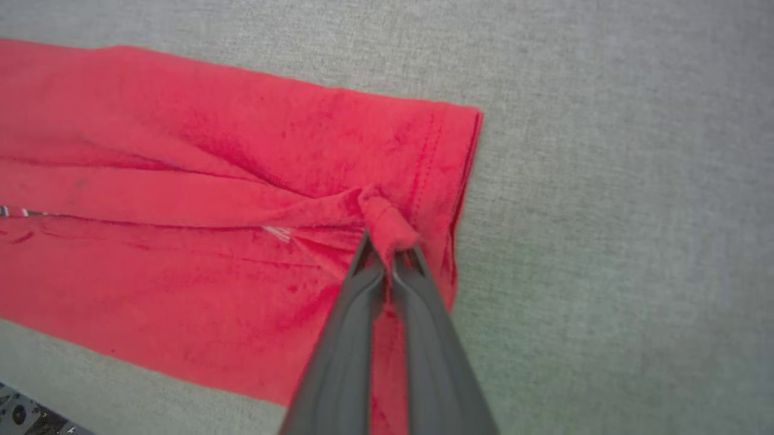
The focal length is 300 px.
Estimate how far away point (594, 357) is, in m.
0.107
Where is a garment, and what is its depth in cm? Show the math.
Pixel: (202, 176)
Endpoints: (189, 381), (244, 71)
Apparent span = √((244 - 189)² + (381 - 71)²) = 315 px
Real span ≈ 13.6 cm
Depth = focal length × real span / apparent span = 300 × 13.6 / 315 = 13.0 cm
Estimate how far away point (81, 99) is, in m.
0.123
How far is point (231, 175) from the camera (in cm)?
12.2
